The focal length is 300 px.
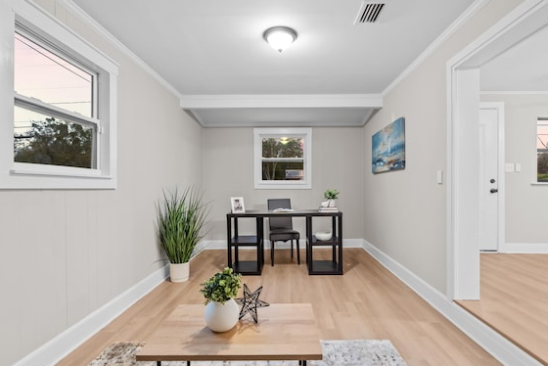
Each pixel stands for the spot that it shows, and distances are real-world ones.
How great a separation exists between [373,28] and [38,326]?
3.18 metres

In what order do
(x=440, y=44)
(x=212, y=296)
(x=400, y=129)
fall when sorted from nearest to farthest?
(x=212, y=296), (x=440, y=44), (x=400, y=129)

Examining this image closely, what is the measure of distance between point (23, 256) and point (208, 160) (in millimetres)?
3900

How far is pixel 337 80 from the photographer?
12.3 ft

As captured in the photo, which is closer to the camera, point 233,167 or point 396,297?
point 396,297

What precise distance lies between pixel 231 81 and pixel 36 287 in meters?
2.87

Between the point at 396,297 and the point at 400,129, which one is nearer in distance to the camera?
the point at 396,297

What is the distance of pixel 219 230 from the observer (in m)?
5.50

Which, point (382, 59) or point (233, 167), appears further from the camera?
point (233, 167)

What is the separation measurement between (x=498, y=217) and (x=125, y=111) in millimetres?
5168

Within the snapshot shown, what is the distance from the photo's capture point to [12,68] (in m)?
1.69

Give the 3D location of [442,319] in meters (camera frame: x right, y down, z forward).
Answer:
(1.40, 1.13, 2.49)

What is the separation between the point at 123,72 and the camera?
2.85m

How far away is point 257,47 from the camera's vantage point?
2839 millimetres

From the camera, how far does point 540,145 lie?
457 centimetres

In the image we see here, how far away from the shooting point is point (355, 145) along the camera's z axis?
18.0 feet

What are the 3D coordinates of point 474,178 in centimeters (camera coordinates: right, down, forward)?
(165, -4, 245)

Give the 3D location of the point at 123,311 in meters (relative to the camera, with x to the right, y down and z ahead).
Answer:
(-1.35, 1.16, 2.73)

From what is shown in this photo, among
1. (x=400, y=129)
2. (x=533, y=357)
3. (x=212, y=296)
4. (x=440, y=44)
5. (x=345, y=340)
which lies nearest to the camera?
(x=212, y=296)

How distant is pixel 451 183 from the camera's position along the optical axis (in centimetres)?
248

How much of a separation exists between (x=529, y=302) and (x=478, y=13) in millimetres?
2368

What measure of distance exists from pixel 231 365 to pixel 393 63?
10.4 feet

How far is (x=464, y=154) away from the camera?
2.46 metres
